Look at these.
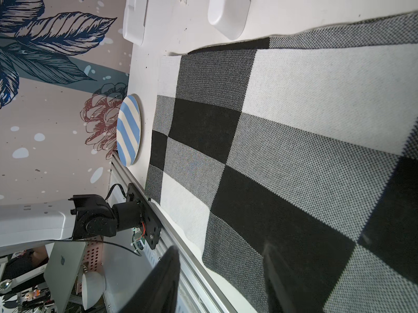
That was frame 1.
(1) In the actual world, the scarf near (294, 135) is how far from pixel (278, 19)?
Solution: 13.4 centimeters
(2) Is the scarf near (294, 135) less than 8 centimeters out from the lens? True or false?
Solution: false
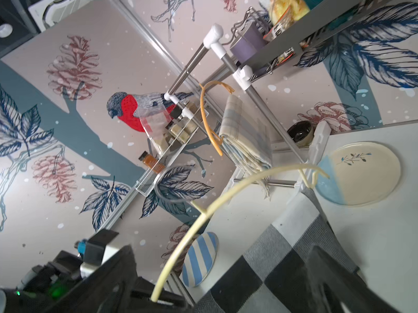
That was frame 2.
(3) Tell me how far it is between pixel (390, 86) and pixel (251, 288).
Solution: 62.7 centimeters
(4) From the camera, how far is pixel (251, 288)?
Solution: 27.1 centimeters
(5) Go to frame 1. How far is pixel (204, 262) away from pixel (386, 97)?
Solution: 29.7 centimeters
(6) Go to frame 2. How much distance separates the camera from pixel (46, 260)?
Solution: 64.6 centimeters
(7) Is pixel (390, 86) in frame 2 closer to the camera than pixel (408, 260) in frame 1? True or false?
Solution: false
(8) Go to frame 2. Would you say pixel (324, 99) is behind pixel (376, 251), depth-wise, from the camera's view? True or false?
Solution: true
